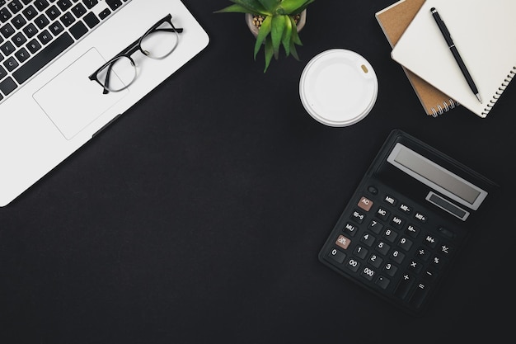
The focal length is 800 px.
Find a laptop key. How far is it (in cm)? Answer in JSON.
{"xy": [43, 58], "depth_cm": 102.9}
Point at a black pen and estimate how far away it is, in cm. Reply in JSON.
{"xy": [455, 52], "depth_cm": 100.4}
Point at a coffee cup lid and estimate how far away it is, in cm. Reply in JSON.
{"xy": [338, 87], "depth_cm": 98.9}
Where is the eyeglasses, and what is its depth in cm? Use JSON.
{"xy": [147, 47], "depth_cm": 103.0}
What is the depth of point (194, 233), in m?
1.067
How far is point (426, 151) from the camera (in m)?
1.016
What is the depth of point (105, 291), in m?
1.075
